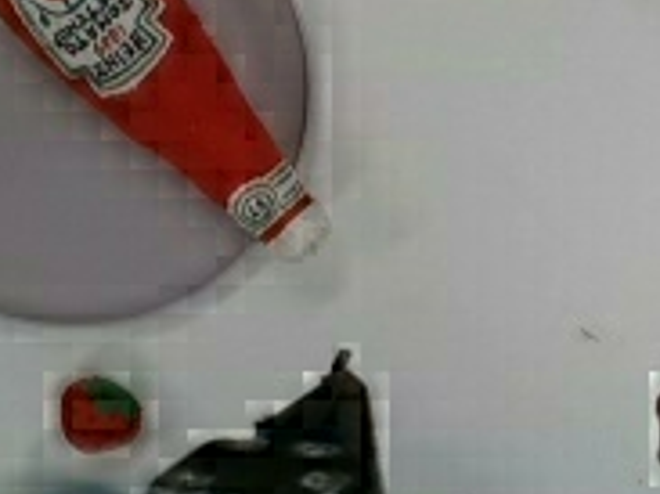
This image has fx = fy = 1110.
Give the pixel coordinates of a white label.
column 138, row 55
